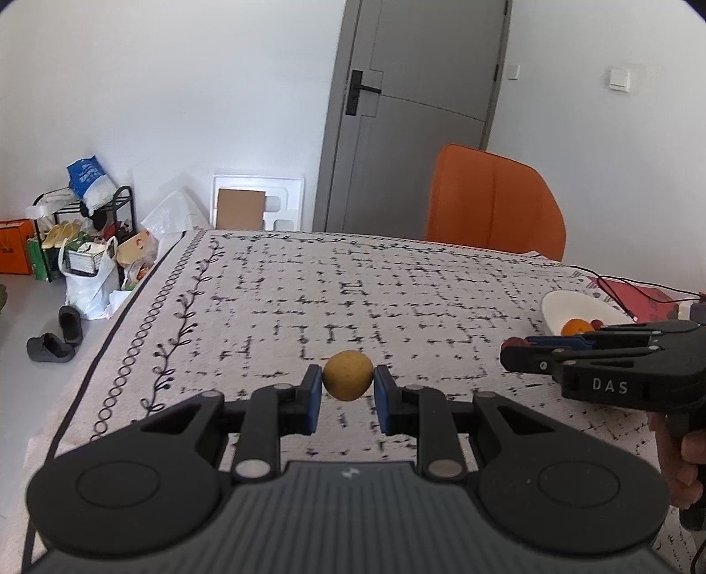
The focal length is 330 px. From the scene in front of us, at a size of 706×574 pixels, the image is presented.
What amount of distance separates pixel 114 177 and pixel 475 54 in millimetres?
2050

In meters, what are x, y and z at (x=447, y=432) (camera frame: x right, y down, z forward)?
(0.024, 0.034, 0.074)

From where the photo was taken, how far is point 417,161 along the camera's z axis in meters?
1.606

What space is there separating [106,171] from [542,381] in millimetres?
1992

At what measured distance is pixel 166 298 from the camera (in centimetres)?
28.6

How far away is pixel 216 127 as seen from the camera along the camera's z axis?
4.471 ft

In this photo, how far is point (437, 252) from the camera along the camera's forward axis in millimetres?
484

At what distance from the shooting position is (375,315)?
0.314m

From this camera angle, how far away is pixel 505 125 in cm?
142.1

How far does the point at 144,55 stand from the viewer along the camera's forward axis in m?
1.054

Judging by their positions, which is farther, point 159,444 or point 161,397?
point 161,397

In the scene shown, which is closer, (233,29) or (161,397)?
(161,397)

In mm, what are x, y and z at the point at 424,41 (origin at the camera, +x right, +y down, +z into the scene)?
(371, -1266, 1255)

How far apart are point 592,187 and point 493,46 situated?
1.028 m

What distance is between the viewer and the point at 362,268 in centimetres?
39.6

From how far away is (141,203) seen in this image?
1471 mm

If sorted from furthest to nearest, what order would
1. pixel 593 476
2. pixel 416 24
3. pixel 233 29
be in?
pixel 416 24 > pixel 233 29 > pixel 593 476

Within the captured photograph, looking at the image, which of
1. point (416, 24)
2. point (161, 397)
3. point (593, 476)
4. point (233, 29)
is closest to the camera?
point (593, 476)

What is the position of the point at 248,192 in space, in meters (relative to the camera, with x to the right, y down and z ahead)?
(-0.500, -0.504, 1.514)

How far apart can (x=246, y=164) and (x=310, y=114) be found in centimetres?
40.3

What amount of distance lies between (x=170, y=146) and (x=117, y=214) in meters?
0.461

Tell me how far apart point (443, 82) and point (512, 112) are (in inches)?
15.30

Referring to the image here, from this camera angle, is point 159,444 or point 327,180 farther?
point 327,180
